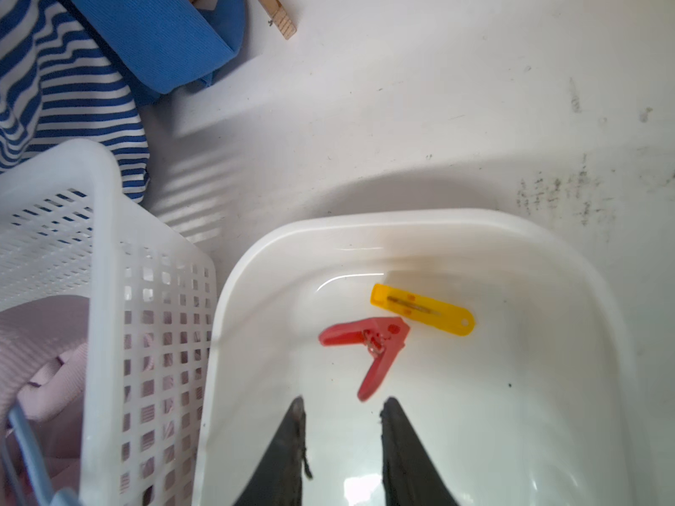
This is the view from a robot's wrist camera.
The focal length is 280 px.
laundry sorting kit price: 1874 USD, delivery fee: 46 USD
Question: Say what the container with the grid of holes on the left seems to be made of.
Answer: White plastic

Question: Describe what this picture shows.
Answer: A dark gripper is above a white tub holding a red clothespin and a yellow one, with a white basket of pink fabric and some blue and striped cloth beside it.

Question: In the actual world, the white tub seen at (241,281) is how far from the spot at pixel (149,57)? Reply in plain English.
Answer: Best guess: 18 centimeters.

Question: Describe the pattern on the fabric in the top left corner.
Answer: The fabric has blue and white stripes.

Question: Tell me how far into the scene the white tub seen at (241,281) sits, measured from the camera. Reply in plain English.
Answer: I'd say 14 centimeters.

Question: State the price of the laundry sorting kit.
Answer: 1874 USD

